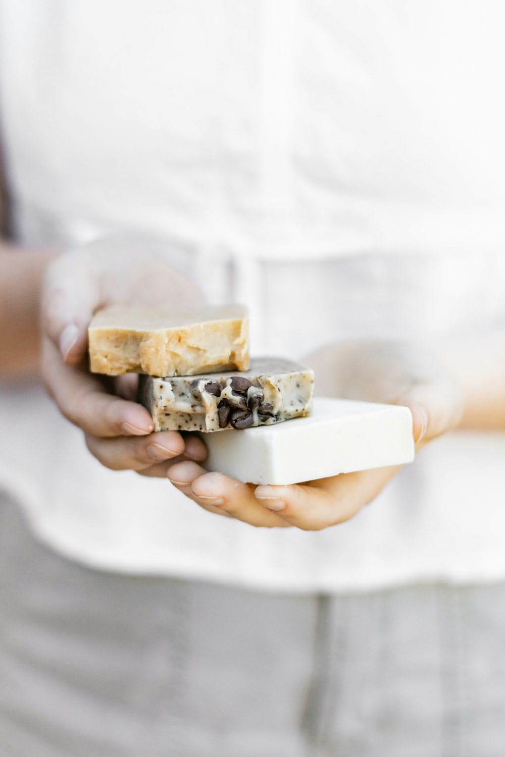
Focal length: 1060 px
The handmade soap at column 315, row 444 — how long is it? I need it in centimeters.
8.2cm

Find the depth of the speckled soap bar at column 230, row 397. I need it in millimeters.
422mm

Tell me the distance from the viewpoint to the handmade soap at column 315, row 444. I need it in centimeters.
41.1cm

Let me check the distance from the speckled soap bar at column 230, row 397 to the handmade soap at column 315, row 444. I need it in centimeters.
4.0cm

